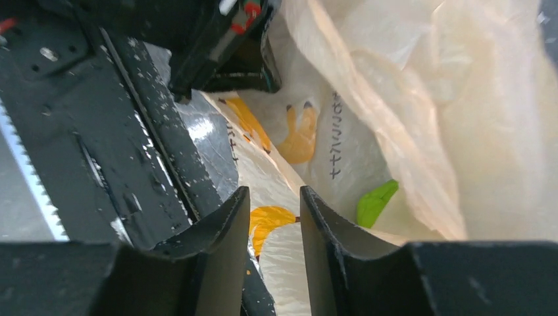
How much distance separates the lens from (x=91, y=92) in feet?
0.90

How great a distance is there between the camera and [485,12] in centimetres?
14.4

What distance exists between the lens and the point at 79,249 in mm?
34

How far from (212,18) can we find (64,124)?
219mm

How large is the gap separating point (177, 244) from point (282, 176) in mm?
148

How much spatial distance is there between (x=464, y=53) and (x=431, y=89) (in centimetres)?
2.3

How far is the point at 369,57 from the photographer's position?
0.15 meters

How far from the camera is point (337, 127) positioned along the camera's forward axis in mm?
263

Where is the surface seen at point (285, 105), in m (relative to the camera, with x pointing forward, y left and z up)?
(0.263, -0.007, 0.049)

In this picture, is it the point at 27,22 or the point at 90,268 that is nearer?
the point at 90,268

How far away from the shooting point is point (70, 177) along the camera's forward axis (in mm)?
272

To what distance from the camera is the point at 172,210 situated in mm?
272

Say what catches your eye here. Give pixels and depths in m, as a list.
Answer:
- green fruit (376, 203): 0.223 m

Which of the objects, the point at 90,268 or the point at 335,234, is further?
the point at 335,234

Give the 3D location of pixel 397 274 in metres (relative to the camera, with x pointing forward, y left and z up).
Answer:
(0.036, -0.015, -0.015)

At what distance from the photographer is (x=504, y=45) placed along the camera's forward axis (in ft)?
0.47

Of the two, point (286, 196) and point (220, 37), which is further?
point (286, 196)

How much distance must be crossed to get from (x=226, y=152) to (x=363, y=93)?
0.15 metres
